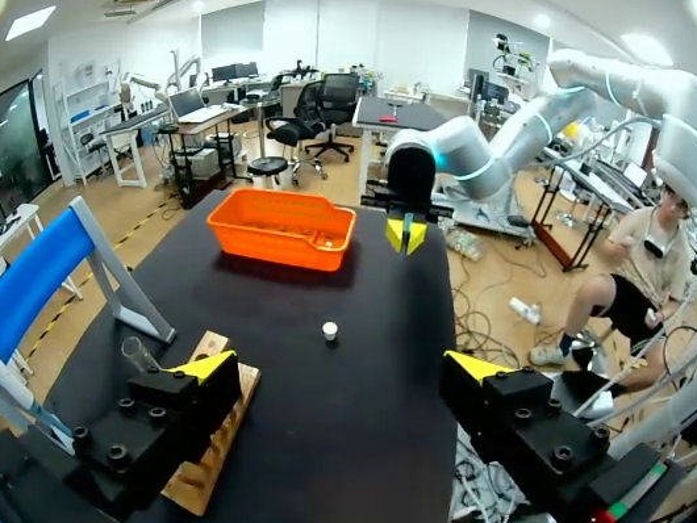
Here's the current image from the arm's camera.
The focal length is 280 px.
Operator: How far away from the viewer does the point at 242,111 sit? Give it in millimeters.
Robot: 1955 millimeters
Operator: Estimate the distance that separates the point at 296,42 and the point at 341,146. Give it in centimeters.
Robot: 303.6 centimeters
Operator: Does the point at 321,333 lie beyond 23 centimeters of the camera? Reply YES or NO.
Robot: YES
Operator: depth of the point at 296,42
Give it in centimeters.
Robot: 395.3 centimeters
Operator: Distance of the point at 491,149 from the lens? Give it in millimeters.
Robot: 465 millimeters
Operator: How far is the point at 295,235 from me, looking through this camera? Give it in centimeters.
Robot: 49.2 centimeters
